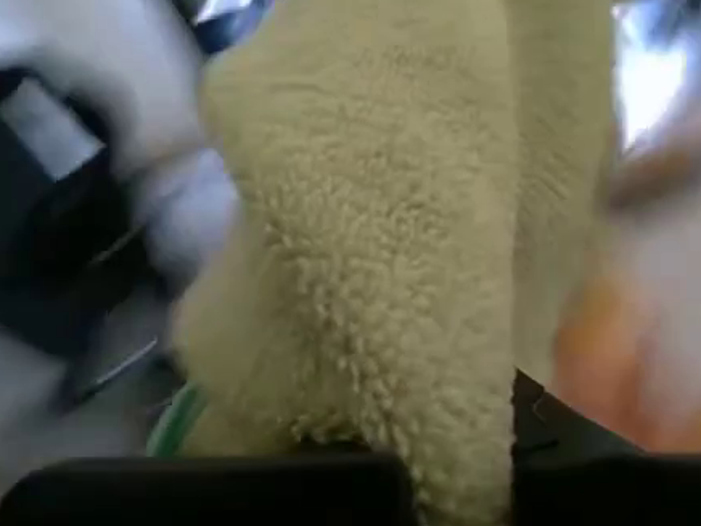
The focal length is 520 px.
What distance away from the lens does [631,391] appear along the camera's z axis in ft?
1.652

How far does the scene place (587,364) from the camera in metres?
0.497

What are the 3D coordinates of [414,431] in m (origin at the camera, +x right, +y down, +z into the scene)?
(0.008, 0.021, 0.064)

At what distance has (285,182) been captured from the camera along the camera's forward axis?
0.083 meters

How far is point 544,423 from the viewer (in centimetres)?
6.4

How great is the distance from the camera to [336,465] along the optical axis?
3.5 cm

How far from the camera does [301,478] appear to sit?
3.5cm

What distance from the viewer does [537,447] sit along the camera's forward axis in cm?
5.9

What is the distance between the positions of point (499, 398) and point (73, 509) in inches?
2.00

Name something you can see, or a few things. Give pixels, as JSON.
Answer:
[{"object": "light green towel", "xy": [394, 338]}]

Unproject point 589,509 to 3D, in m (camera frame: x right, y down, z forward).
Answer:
(0.020, 0.021, 0.043)

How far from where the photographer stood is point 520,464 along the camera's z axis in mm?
58

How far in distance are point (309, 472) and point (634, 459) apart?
0.079ft
